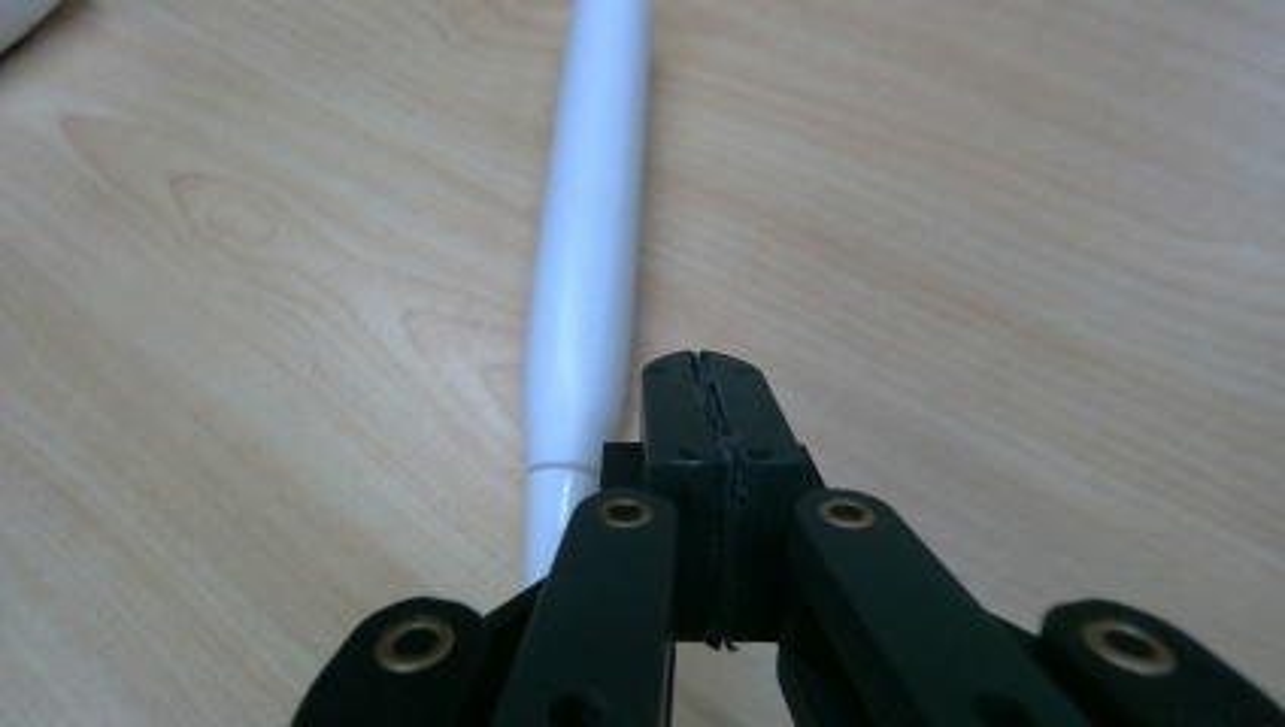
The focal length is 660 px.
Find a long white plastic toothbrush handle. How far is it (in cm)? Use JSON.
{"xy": [589, 258], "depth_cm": 16.0}
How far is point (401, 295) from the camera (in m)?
0.18
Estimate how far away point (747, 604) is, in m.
0.08
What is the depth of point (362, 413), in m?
0.16
